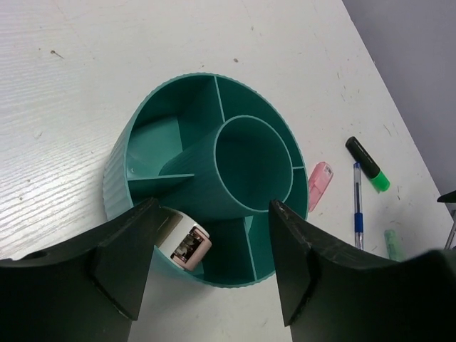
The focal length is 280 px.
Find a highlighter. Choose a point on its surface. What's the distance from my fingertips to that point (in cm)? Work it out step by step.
Where the fingertips would meet: pixel (212, 205), depth ≈ 14.9 cm
Highlighter: pixel (369, 167), depth ≈ 45.1 cm
Forward = object depth - fingertip depth = 45.1 - 14.9 = 30.2 cm
Right of the fingertips ≈ 24.4 cm
Down from the fingertips ≈ -2.8 cm
Distance = √(forward² + right² + down²) = √(30.2² + 24.4² + (-2.8)²) = 38.9 cm
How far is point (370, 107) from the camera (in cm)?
53.1
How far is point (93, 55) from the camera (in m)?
0.258
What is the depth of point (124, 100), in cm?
26.3
